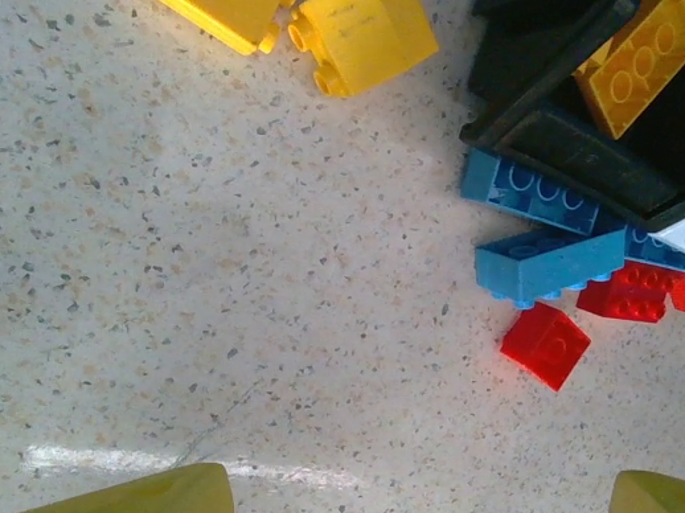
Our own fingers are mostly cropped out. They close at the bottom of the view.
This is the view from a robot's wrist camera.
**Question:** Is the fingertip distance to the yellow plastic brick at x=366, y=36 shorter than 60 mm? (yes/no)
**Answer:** no

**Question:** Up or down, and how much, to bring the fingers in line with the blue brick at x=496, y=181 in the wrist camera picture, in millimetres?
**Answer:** up by 22

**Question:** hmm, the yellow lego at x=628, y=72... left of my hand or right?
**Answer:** right

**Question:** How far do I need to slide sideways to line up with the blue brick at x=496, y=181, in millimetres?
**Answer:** right by 31

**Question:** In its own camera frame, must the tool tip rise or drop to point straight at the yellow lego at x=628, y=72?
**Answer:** up

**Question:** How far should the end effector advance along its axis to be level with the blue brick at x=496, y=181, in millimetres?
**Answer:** 145

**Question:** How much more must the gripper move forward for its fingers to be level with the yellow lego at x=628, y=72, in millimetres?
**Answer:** 175

